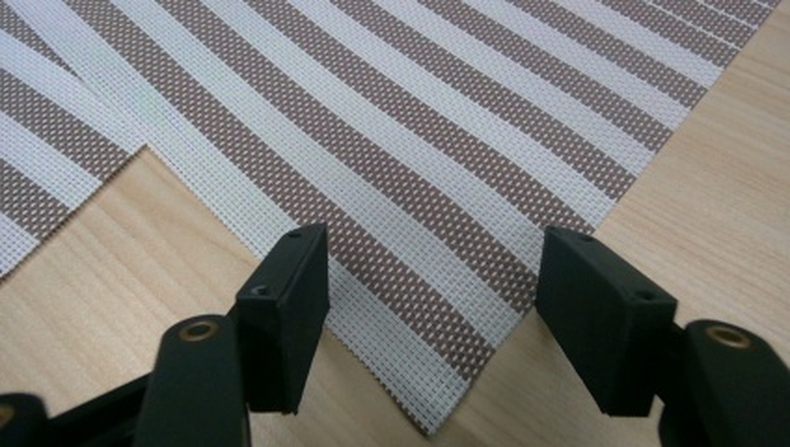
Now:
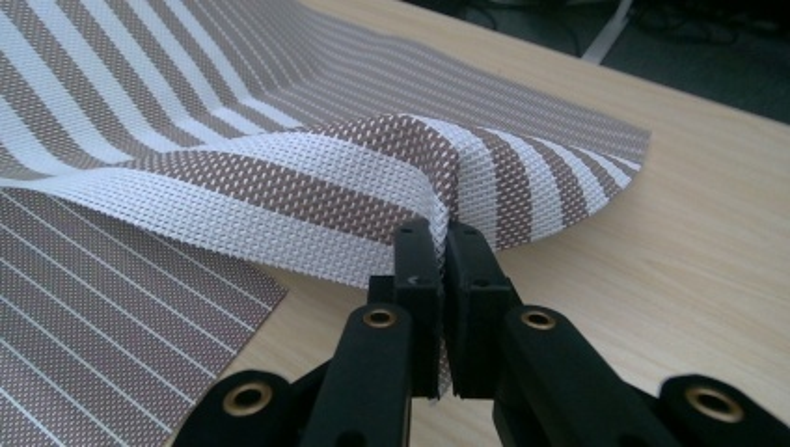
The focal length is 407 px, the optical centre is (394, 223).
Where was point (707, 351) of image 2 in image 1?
out of view
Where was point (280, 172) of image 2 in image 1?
out of view
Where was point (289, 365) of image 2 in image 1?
out of view
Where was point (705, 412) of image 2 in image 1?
on the gripper
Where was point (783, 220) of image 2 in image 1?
out of view
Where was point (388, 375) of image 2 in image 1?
on the gripper
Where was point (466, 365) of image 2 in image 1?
on the gripper
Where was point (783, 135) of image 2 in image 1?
out of view
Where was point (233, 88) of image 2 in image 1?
out of view
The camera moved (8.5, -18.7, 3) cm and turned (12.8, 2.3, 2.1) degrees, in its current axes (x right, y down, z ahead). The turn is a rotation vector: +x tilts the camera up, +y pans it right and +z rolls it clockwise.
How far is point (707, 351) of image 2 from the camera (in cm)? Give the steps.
Same point in image 1: out of view, so can't triangulate
Depth: about 19.5 cm
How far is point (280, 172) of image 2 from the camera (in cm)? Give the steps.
Same point in image 1: out of view, so can't triangulate
Depth: about 14.5 cm
